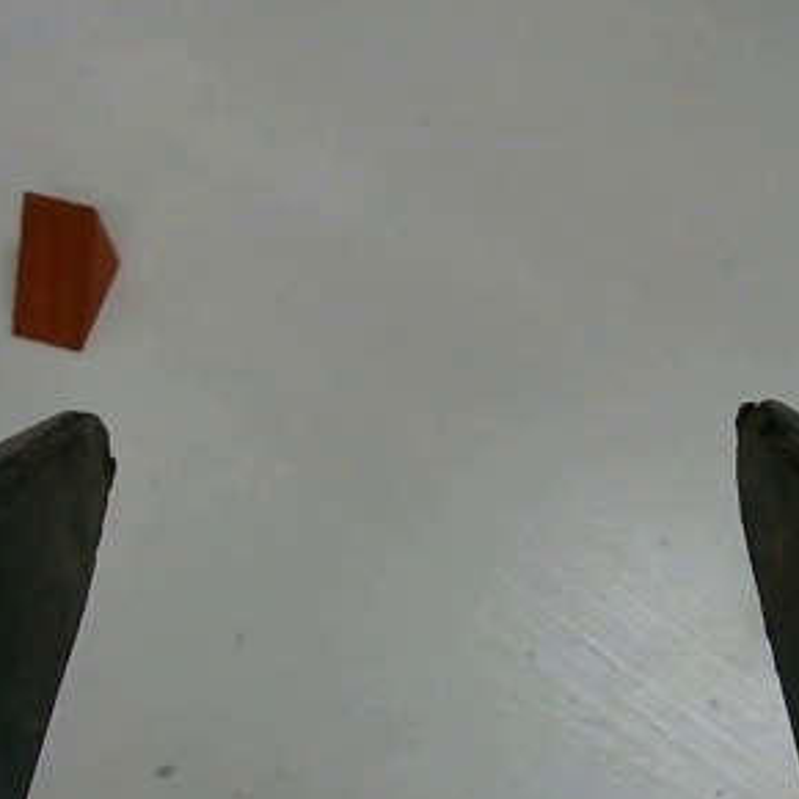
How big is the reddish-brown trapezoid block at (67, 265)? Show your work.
Physical size ≈ 5.6 cm
Endpoints: (61, 345), (72, 202)
Apparent size = √((72 − 61)² + (345 − 202)²) = 143 px
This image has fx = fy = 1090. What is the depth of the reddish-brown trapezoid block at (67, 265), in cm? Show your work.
Depth = focal length × physical size / apparent size = 1090 × 5.6 / 143 = 42.7 cm
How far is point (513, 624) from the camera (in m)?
0.378
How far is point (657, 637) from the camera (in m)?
0.378
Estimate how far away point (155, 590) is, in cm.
37.6
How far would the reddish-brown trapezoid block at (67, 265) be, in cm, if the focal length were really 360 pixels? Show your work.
Depth = focal length × physical size / apparent size = 360 × 5.6 / 143 = 14.1 cm
